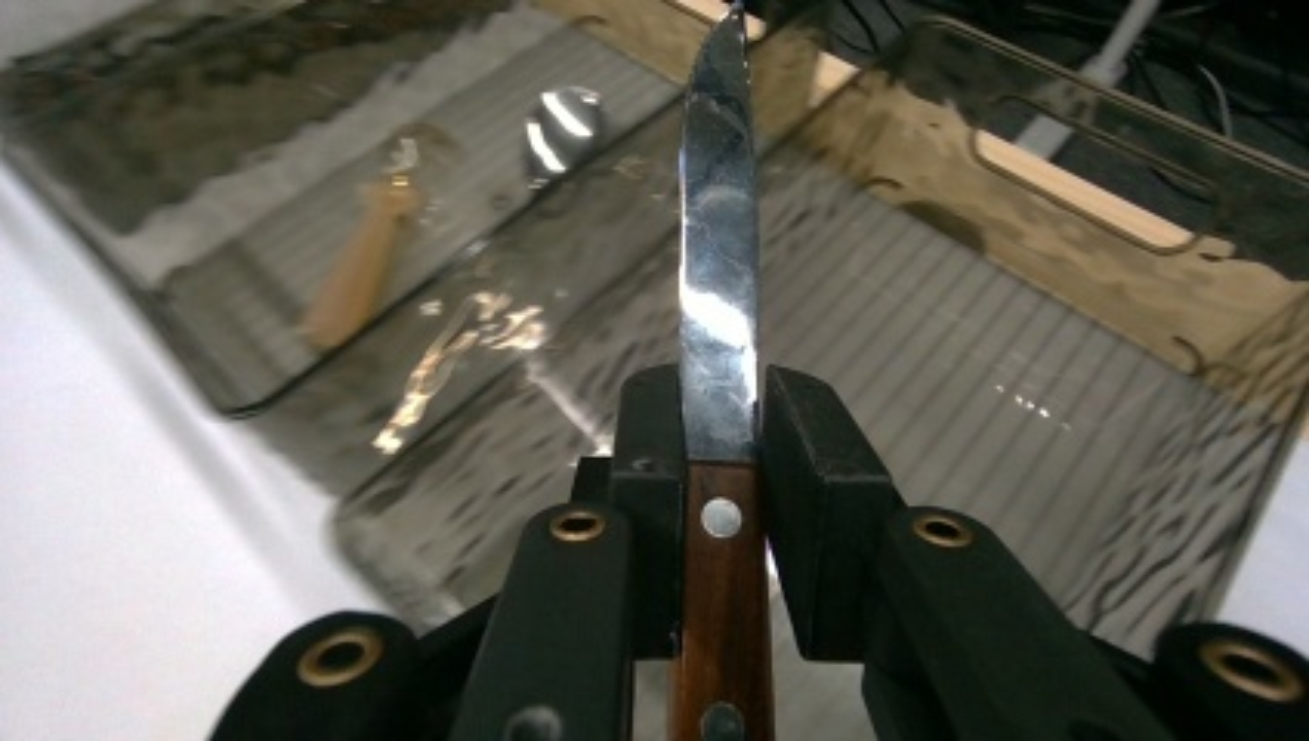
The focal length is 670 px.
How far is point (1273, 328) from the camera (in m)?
0.22
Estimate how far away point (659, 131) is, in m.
0.22
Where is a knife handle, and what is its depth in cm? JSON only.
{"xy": [720, 693], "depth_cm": 7.8}
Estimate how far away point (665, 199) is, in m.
0.25
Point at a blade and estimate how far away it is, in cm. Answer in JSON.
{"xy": [720, 220], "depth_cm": 10.2}
